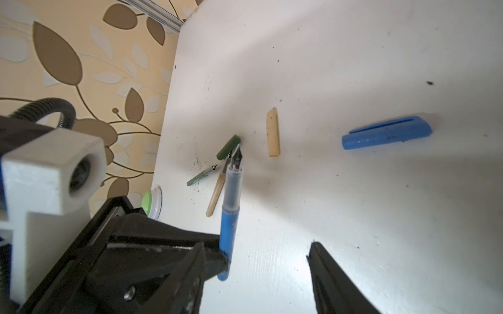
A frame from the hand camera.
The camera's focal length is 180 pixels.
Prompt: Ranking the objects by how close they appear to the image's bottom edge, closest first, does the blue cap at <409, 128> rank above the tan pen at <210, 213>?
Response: no

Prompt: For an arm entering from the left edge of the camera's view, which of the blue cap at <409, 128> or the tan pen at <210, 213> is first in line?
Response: the tan pen

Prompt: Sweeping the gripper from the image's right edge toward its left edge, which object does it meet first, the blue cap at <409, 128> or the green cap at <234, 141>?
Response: the blue cap

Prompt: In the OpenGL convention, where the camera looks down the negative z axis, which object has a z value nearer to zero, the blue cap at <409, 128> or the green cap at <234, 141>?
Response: the blue cap

